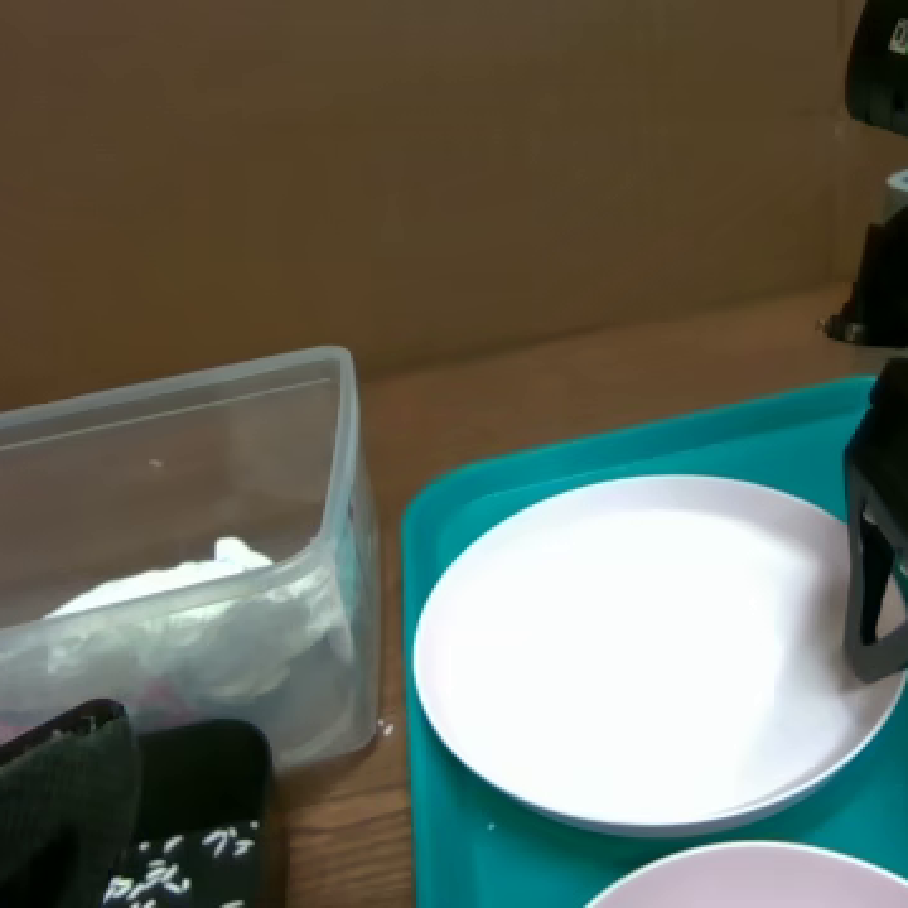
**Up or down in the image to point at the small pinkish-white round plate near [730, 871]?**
down

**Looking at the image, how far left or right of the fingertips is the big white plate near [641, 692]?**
41 millimeters right

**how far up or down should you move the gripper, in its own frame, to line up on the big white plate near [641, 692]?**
143 millimeters down

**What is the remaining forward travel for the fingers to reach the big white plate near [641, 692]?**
roughly 167 millimeters

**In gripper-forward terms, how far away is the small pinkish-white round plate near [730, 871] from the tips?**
roughly 65 millimeters

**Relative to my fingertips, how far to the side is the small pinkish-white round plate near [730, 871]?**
49 millimeters right

